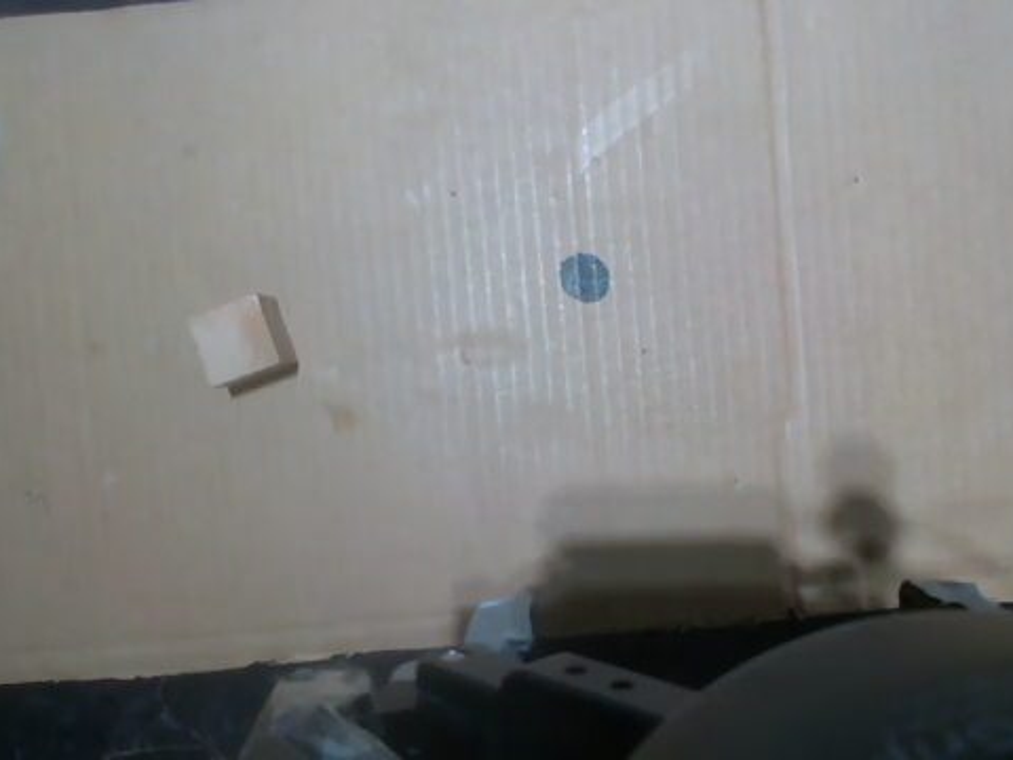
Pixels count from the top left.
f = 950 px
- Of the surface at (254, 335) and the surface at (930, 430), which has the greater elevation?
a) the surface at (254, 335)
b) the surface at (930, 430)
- a) the surface at (254, 335)
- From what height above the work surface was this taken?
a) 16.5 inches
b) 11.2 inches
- a) 16.5 inches
